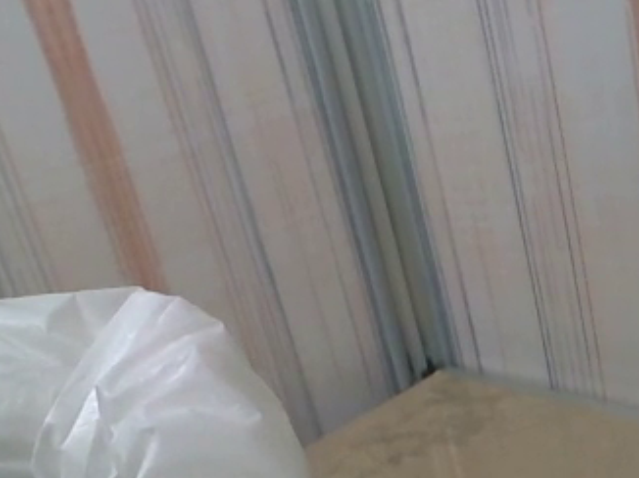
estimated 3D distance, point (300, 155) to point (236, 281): 5.4 inches
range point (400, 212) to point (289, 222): 4.5 inches
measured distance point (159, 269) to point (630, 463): 15.8 inches
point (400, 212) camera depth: 30.6 inches
